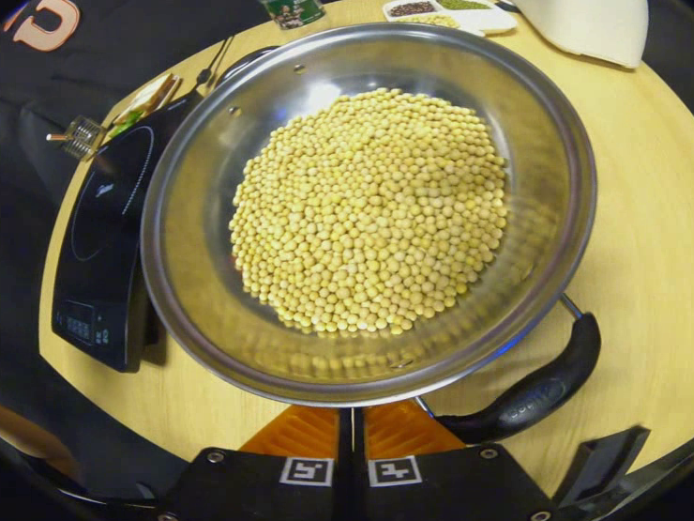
the black induction cooktop at (107, 222) distance to camera ... 26 cm
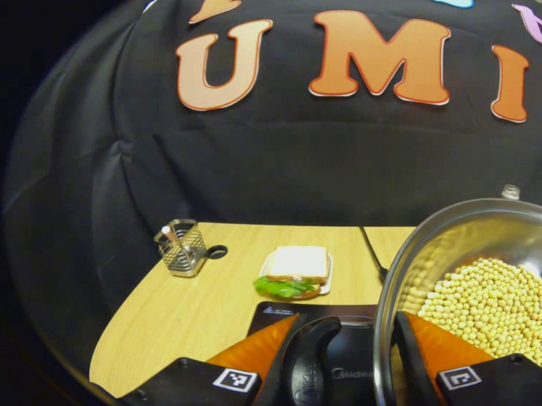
the bench at (192, 310) distance to camera ... 35 cm
